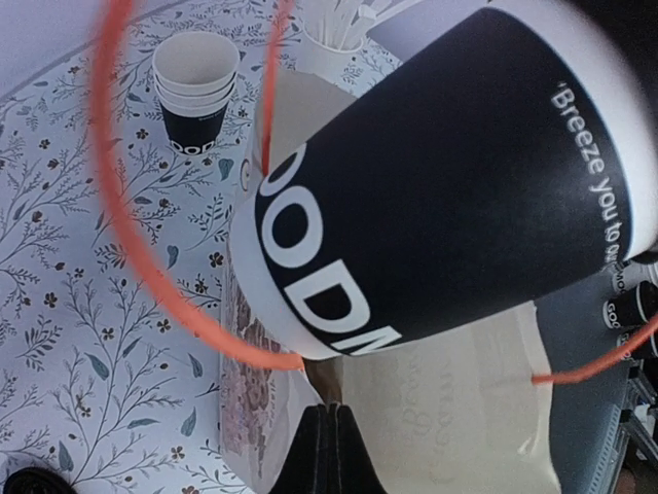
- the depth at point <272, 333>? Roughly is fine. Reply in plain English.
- In camera coordinates, point <272, 333> has a depth of 10cm.
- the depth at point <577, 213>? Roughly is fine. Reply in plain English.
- In camera coordinates, point <577, 213> has a depth of 5cm.
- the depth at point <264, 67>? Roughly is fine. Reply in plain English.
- In camera coordinates, point <264, 67> has a depth of 51cm.
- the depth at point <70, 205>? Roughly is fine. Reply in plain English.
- In camera coordinates, point <70, 205> has a depth of 34cm.
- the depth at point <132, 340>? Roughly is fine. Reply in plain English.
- In camera coordinates, point <132, 340> has a depth of 31cm.
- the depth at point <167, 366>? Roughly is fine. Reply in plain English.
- In camera coordinates, point <167, 366> has a depth of 31cm.
